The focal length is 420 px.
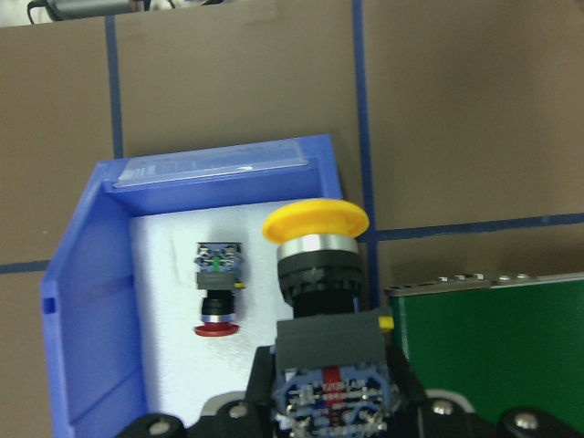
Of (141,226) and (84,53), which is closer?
(141,226)

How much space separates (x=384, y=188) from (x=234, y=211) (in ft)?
0.479

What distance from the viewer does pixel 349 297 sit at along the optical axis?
0.148m

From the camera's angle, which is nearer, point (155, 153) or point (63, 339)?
point (63, 339)

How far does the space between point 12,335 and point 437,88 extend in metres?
0.481

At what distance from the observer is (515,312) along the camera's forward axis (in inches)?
13.13

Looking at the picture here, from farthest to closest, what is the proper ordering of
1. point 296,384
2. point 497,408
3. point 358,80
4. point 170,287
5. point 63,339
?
point 358,80 > point 170,287 > point 497,408 > point 63,339 > point 296,384

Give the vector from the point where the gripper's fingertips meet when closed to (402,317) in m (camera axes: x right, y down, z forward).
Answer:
(0.073, 0.019, 0.175)

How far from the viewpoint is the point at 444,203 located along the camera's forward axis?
40.8 centimetres

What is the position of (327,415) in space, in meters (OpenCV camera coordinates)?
(0.009, 0.053, 0.115)

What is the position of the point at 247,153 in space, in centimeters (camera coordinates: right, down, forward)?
(-4.0, -5.7, 35.8)

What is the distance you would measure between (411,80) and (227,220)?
0.729ft

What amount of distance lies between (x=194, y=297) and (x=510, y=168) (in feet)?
1.057

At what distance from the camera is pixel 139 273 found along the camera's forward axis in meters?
0.385

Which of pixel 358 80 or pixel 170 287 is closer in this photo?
pixel 170 287

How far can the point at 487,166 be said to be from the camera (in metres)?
0.408

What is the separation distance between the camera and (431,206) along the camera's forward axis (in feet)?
1.338

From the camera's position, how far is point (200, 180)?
34.9 cm

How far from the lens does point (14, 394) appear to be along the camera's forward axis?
0.413 meters

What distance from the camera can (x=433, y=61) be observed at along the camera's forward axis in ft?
1.347

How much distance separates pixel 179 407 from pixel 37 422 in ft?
0.511

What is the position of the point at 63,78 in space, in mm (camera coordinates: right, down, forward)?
(-229, -141, 419)

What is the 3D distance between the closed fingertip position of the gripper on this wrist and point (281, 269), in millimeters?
43

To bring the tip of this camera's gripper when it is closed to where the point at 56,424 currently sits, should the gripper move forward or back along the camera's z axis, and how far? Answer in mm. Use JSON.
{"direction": "forward", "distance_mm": 115}

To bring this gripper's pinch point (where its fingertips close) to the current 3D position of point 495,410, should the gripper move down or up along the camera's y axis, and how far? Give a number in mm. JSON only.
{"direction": "down", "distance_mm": 92}

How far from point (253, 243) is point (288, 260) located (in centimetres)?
23.3

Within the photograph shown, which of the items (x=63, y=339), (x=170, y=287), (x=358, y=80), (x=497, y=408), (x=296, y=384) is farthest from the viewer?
(x=358, y=80)
